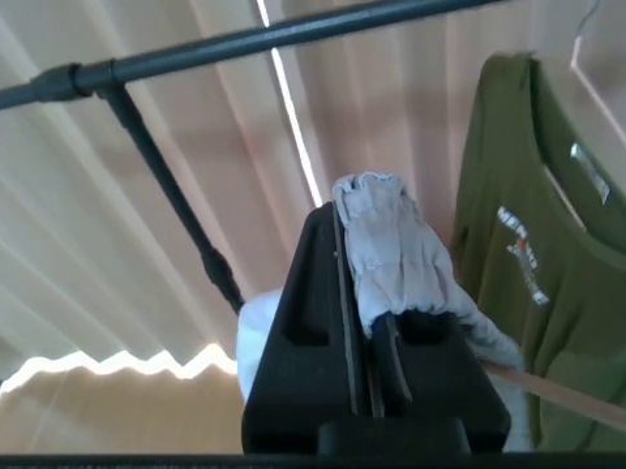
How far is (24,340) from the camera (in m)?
1.384

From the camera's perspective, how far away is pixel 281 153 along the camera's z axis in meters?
0.830

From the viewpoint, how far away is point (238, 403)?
135.4 centimetres

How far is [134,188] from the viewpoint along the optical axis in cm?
91.1

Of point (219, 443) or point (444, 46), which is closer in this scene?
point (444, 46)

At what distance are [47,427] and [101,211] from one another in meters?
0.957

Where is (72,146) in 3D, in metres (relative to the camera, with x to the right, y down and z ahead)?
(-0.474, -0.174, 0.838)

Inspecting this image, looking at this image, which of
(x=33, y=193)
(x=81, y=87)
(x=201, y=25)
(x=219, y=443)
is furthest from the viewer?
(x=219, y=443)

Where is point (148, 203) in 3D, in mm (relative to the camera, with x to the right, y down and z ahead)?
(-364, -68, 942)

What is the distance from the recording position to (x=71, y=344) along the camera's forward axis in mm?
1398

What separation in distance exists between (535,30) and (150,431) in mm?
1461

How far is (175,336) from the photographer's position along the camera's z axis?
1343 millimetres

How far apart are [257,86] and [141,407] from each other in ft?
3.874

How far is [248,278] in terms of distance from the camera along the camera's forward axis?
3.517 feet

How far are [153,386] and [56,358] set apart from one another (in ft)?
1.160

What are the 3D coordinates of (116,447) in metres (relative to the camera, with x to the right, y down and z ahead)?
(-0.622, 0.678, 1.343)

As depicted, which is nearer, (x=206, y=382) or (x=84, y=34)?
(x=84, y=34)

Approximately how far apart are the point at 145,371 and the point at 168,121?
3.478ft

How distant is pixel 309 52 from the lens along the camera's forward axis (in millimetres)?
693

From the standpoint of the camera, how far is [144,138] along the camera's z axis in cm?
47.0

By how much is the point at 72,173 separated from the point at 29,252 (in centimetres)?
30.8

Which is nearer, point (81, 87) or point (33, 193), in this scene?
point (81, 87)

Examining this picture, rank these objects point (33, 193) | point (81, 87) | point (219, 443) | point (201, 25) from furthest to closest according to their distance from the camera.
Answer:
point (219, 443), point (33, 193), point (201, 25), point (81, 87)
